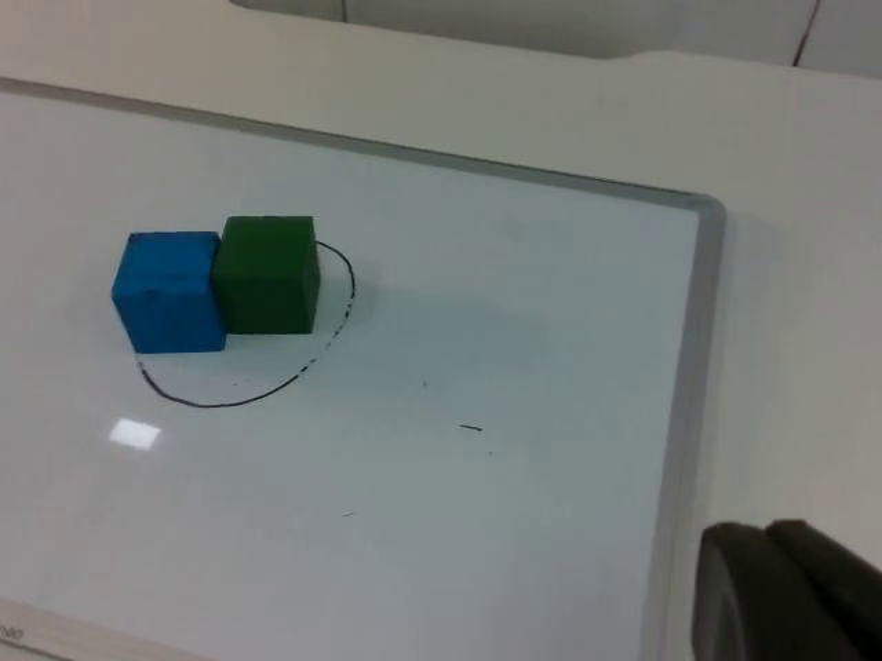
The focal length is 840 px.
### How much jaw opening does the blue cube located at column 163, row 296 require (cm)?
5.0

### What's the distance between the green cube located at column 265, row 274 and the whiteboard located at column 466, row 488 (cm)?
15.7

